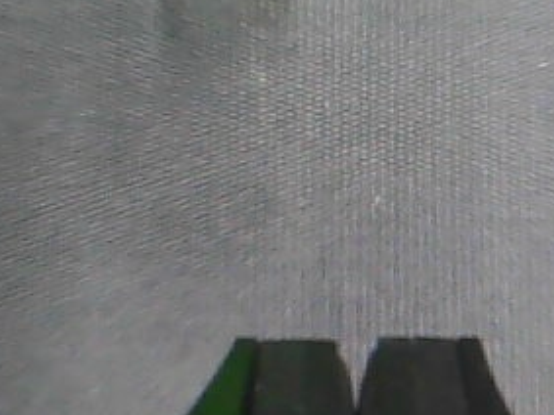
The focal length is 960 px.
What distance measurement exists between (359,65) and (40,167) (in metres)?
0.081

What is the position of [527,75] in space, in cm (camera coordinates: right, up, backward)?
(6.1, 3.2, -22.9)

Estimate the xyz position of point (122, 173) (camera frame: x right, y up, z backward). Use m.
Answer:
(-0.037, 0.008, -0.237)

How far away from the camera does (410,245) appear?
22.8 cm

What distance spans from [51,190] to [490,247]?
0.106 meters

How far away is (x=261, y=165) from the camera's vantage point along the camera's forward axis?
0.768 feet

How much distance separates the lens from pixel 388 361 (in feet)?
0.330

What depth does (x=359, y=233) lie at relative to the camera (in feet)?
0.755

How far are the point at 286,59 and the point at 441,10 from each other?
40 millimetres

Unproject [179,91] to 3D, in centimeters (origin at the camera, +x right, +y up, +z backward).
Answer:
(-2.4, 2.8, -23.6)

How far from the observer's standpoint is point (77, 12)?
239 millimetres

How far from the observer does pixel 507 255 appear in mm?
226

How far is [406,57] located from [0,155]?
10.1 cm

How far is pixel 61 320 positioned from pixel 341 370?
0.147m

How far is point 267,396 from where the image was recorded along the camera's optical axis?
0.096 metres

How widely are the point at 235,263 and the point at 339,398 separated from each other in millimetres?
136

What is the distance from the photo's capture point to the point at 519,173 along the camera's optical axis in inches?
8.97

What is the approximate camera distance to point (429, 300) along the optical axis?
0.739 ft
